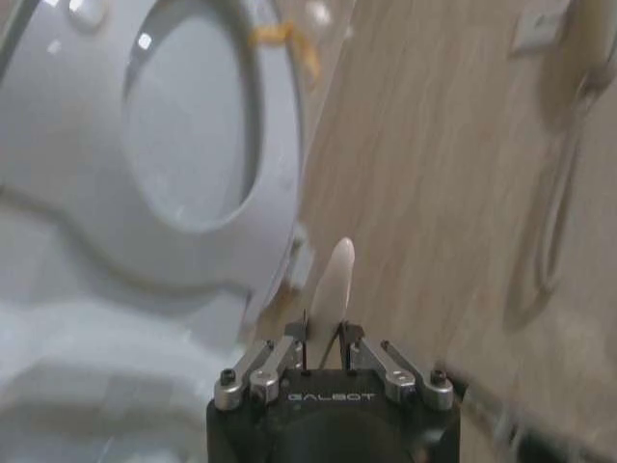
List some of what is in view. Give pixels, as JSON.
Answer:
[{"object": "brush", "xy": [331, 290]}]

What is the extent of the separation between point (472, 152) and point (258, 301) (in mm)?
517

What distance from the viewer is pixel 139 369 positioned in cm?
38.3

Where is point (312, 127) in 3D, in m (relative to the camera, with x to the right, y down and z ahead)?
(0.009, -0.269, 1.042)

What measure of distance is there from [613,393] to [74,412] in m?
0.701

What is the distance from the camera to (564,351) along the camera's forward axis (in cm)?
48.8

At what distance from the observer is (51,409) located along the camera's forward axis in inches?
12.76

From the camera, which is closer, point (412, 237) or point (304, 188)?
point (412, 237)

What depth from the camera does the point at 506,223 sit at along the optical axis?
1.949 ft

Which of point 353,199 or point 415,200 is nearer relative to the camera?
point 415,200

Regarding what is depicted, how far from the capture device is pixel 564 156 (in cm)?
54.5

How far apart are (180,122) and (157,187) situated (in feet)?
0.293

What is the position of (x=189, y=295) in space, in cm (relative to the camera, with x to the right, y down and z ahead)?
(-17.5, 6.6, 45.3)

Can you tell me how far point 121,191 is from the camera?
363 millimetres

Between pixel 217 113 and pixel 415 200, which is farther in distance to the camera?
pixel 415 200

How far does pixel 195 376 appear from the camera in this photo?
17.27 inches

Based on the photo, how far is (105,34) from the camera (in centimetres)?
34.4

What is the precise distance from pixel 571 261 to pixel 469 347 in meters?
0.197
